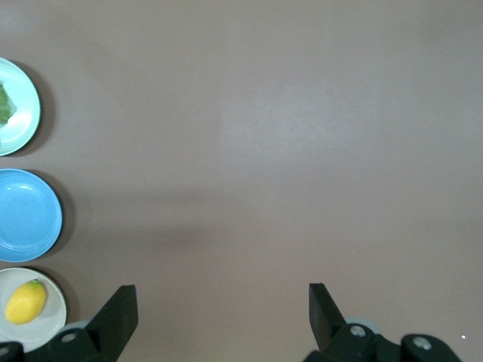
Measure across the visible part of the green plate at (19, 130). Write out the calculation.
Real size ≈ 15.4 cm
Edge pixels: (20, 69), (20, 148)
Size in the image = 148 - 69 = 79 px
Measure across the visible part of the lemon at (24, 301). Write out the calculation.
Real size ≈ 6.8 cm
Edge pixels: (14, 291), (38, 315)
Size in the image = √((38 - 14)² + (315 - 291)²) = 34 px
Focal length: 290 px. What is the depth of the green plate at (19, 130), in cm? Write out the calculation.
Distance = focal length × real size / size in the image = 290 × 15.4 / 79 = 56.5 cm
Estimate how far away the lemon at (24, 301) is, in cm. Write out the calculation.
Distance = focal length × real size / size in the image = 290 × 6.8 / 34 = 58.0 cm
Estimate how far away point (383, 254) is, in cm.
65.2
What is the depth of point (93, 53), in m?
0.598
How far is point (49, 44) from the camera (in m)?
0.594
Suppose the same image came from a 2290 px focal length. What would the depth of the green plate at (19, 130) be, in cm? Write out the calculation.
Distance = focal length × real size / size in the image = 2290 × 15.4 / 79 = 446.4 cm
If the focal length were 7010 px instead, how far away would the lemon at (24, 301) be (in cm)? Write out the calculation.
Distance = focal length × real size / size in the image = 7010 × 6.8 / 34 = 1402.0 cm
